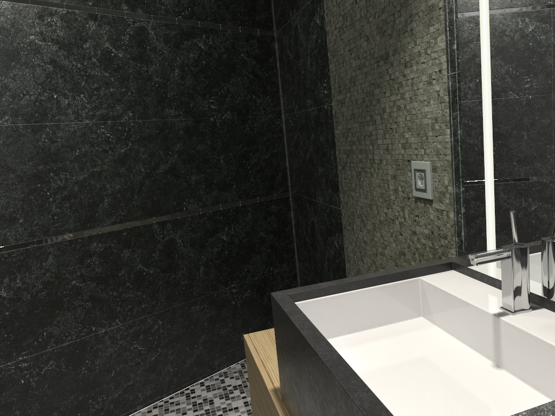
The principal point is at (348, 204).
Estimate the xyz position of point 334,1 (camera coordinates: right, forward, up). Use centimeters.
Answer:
(-6, 223, 95)

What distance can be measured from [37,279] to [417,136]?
195 cm

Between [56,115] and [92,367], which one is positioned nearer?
[56,115]

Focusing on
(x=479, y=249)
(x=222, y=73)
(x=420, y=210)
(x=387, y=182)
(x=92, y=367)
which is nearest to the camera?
(x=479, y=249)

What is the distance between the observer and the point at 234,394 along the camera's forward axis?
280 centimetres

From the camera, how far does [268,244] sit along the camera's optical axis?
10.9 feet

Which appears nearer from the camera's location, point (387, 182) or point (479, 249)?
point (479, 249)

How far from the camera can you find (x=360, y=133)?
2.14 m

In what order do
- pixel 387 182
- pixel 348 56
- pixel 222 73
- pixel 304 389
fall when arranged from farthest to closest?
pixel 222 73, pixel 348 56, pixel 387 182, pixel 304 389

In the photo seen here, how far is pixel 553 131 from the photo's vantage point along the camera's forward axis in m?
1.04

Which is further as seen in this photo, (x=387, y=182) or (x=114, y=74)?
(x=114, y=74)

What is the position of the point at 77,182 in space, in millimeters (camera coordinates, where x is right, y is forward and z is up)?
(-1373, 2401, 113)

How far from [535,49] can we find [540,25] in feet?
0.17

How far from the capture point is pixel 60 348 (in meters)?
2.38

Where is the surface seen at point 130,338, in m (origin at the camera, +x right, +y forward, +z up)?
(-1.22, 2.64, -0.75)

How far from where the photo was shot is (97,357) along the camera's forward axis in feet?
8.23

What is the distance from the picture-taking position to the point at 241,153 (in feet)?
10.3

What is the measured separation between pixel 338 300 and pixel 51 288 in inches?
68.8

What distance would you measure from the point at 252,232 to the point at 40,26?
1.64 meters

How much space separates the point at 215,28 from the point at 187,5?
0.21 m

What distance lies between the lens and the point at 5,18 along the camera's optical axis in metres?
2.15

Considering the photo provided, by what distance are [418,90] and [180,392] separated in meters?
2.33

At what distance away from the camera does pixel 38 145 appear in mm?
2264
